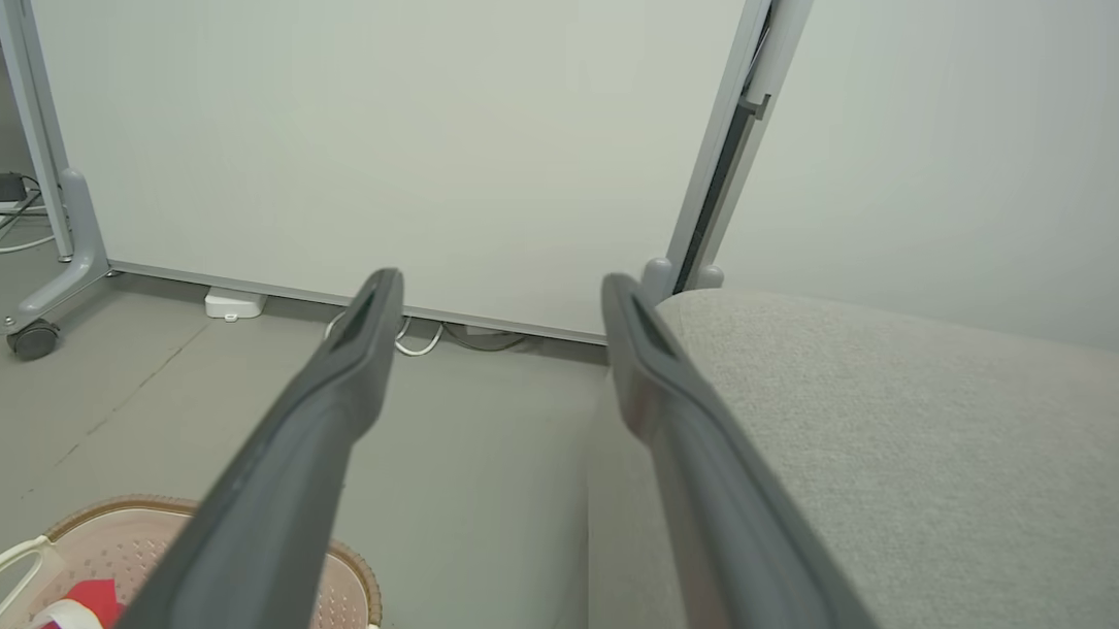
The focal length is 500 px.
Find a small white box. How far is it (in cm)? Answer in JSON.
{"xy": [228, 303], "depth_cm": 88.9}
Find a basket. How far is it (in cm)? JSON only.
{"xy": [109, 540], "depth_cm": 42.4}
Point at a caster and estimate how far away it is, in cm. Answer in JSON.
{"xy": [31, 342], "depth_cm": 73.5}
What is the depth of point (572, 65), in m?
0.651
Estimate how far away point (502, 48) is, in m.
0.648
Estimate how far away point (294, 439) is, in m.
0.067
